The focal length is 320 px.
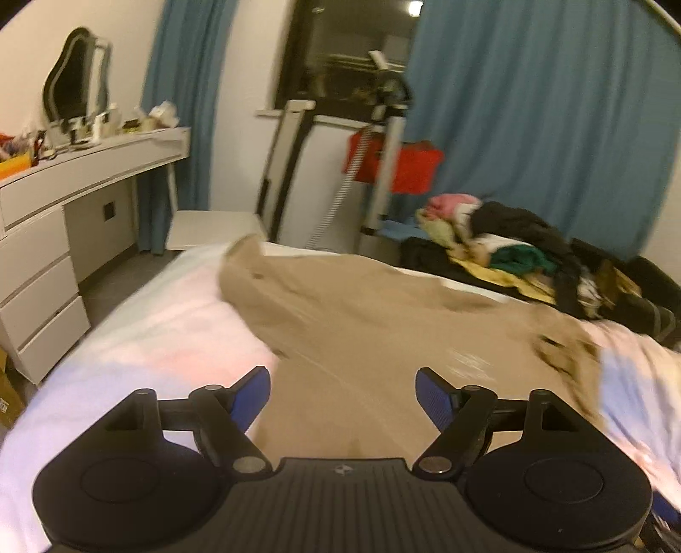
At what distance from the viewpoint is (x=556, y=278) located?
107.7cm

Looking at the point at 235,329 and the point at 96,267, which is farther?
the point at 96,267

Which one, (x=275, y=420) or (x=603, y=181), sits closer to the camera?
(x=275, y=420)

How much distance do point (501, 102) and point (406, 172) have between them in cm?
70.6

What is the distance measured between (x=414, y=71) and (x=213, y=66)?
999 millimetres

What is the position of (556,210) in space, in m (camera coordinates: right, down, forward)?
(1.089, -0.443, 1.354)

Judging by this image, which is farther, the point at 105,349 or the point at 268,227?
the point at 268,227

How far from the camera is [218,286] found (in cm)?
37.6

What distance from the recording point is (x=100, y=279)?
1.329 meters

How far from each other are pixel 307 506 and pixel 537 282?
1.294 m

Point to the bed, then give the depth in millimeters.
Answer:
(140, 336), 292 millimeters

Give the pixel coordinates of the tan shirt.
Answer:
(361,323)

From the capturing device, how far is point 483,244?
1094mm

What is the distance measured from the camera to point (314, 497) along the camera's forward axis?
0.164ft

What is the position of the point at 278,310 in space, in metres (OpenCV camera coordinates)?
(-0.081, 0.017, 0.365)

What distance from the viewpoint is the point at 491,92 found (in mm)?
1148

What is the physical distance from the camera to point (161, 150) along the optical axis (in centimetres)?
115.5

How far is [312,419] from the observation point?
26.7cm

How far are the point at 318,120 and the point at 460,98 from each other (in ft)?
2.271
